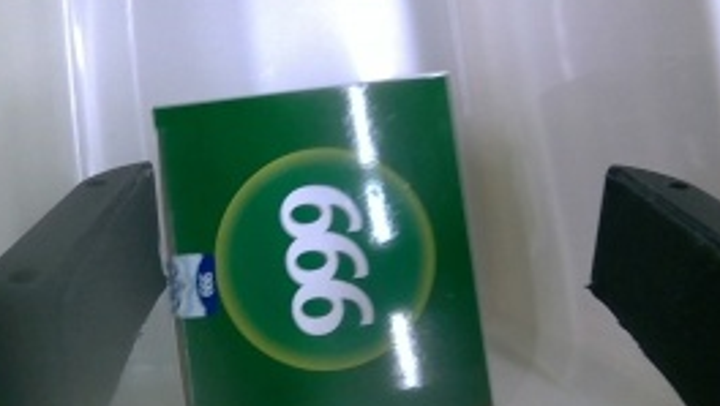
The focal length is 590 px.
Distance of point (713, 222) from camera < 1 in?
No

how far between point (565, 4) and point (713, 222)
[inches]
Point (565, 4) and point (713, 222) are 7 in apart.

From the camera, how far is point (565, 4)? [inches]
Looking through the camera, point (565, 4) is about 9 in away.

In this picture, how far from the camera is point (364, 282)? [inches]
The depth of point (364, 282) is 6 in.

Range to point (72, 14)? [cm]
The estimated depth of point (72, 14) from the camera is 22 cm.

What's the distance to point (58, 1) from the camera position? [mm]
From the viewpoint of this photo, point (58, 1) is 214 mm away.

